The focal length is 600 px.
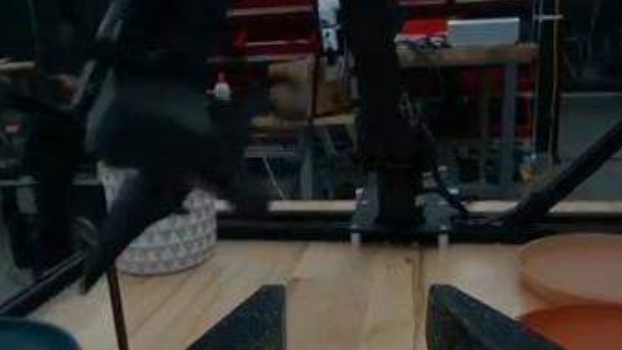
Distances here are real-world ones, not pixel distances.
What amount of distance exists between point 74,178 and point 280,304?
241 millimetres

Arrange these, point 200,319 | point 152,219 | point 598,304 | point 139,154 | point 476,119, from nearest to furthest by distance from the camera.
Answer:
point 139,154 → point 152,219 → point 598,304 → point 200,319 → point 476,119

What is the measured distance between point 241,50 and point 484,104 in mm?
1436

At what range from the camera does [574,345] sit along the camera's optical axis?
1.533ft

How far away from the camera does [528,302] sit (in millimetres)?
568

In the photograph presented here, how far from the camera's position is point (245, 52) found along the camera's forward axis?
11.530 feet

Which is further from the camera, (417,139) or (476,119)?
(476,119)

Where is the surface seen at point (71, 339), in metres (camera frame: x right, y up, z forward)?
(-0.144, -0.099, 0.353)

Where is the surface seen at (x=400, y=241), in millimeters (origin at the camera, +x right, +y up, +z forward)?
(113, -85, 751)

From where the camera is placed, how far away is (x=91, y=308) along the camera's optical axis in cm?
61.1

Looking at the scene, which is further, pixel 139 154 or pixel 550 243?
pixel 550 243

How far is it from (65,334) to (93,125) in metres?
0.16

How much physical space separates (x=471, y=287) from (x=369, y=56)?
263 mm

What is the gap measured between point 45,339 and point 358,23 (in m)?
0.41

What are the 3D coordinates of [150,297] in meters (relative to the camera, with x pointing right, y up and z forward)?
(-0.170, -0.130, 0.629)

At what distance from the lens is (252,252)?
74.6cm

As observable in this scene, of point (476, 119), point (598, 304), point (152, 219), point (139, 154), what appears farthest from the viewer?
point (476, 119)

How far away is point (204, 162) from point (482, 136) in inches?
111.00

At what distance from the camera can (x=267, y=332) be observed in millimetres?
83

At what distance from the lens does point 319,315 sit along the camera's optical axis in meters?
0.57

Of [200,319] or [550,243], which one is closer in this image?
[200,319]

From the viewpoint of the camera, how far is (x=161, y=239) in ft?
2.24

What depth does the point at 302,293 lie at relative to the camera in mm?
617
